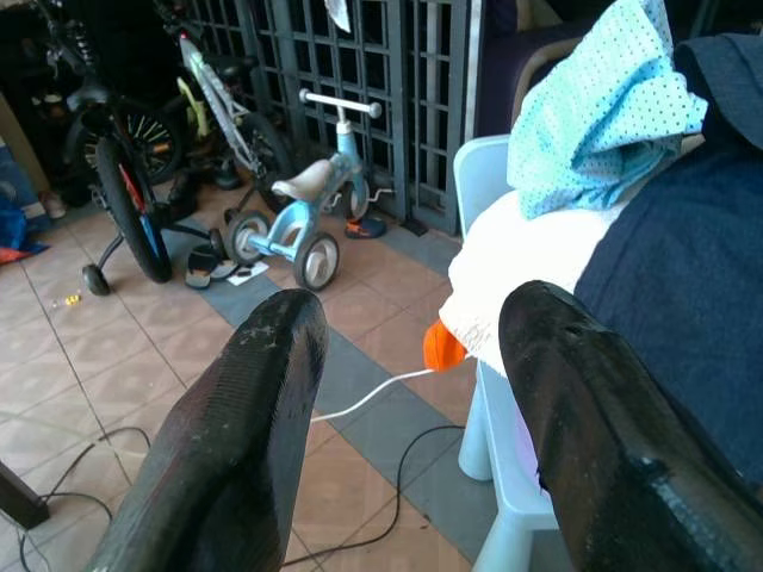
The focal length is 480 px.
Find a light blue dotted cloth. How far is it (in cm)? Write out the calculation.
Position in the image: (610, 112)
Endpoints: (521, 209), (672, 50)
Apparent size = √((672 - 521)² + (209 - 50)²) = 219 px
Actual size ≈ 15.1 cm
Depth = focal length · actual size / apparent size = 480 · 15.1 / 219 = 33.1 cm
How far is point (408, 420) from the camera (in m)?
1.048
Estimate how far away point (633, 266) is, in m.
0.323
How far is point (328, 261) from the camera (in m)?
1.384
